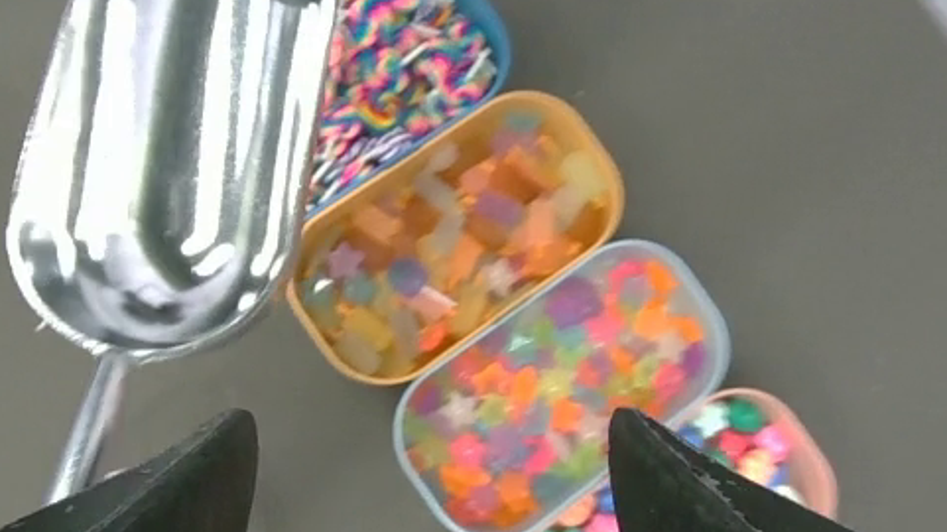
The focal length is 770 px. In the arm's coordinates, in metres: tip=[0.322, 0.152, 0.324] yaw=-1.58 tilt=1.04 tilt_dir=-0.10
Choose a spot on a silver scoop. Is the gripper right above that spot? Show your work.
Silver scoop: at (160, 188)
Spot straight below the gripper: (355, 441)
Error right in the image ≈ -0.056 m
Error up in the image ≈ 0.051 m
Image right, in the arm's axes = (cos(yaw), sin(yaw)) = (cos(-1.58), sin(-1.58)) = (-0.009, -1.000)
Image up, in the arm's axes = (-sin(yaw), cos(yaw)) = (1.000, -0.009)
Move = error right · image right + error up · image up = -0.056 · (-0.009, -1.000) + 0.051 · (1.000, -0.009) = (0.052, 0.056) m
New position = tip + move = (0.322, 0.152) + (0.052, 0.056) = (0.374, 0.208) m
Distance to move = √(0.052² + 0.056²) = 0.076 m
Lined up (within 0.02 m)? 0.076 ≥ 0.02, so no
